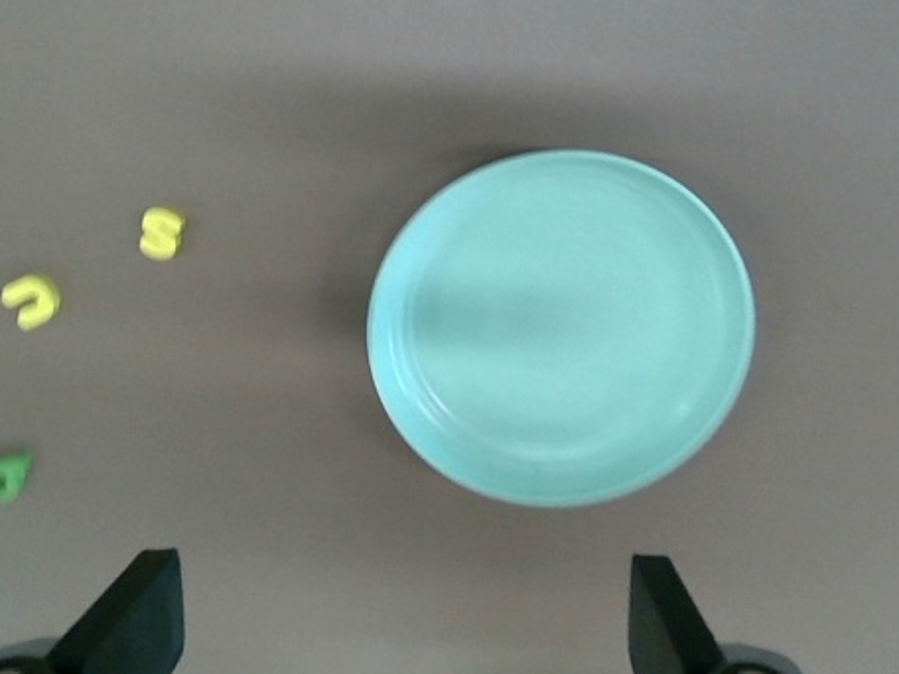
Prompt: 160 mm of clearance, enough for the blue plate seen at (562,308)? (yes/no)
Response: no

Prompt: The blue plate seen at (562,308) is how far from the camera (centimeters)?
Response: 40.8 cm

